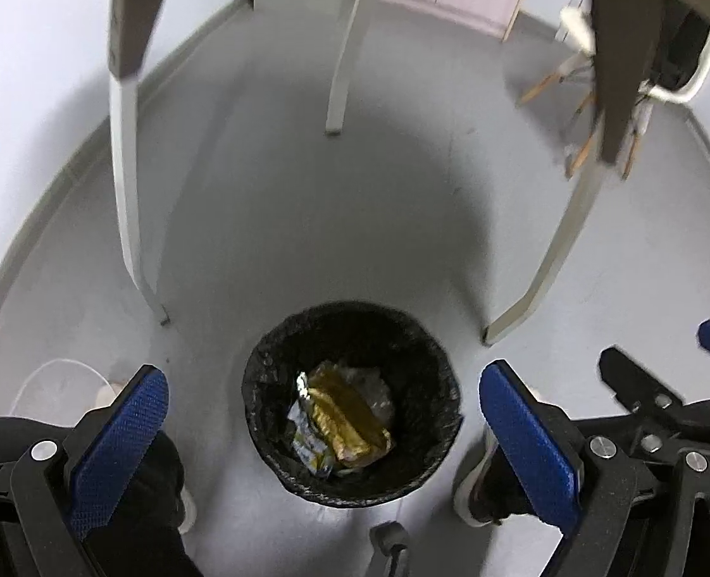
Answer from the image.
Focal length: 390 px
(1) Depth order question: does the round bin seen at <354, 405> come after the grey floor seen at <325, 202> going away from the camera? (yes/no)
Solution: no
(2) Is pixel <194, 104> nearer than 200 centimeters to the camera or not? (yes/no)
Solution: yes
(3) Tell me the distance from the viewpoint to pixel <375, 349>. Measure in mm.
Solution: 547 millimeters
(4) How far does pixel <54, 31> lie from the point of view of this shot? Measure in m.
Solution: 0.491 meters
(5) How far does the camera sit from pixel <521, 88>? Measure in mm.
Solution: 1317 millimeters
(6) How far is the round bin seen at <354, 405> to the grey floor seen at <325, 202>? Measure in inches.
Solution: 19.3 inches
